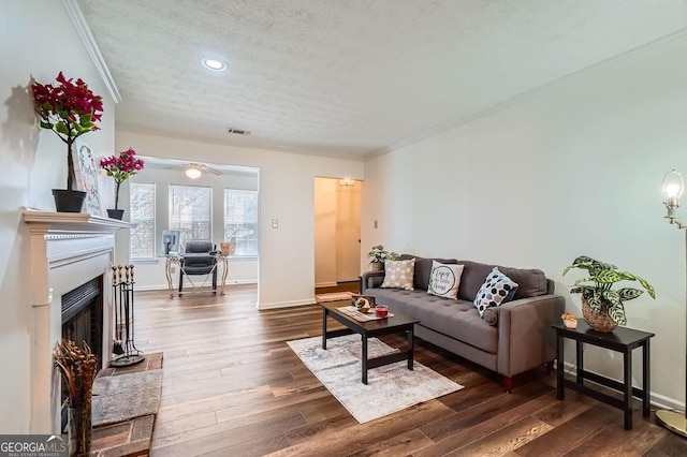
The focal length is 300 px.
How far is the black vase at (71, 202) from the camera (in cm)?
151.2
